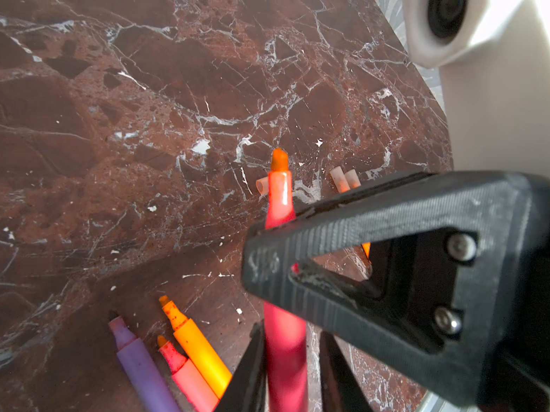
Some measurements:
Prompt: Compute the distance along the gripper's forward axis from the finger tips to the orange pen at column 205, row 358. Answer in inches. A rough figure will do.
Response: 2 in in the pointing direction.

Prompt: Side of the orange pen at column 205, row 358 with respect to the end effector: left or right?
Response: From what I can see, left.

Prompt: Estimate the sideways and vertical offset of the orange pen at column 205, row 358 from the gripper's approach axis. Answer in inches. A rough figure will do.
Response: Shift 3 in left and 3 in down.

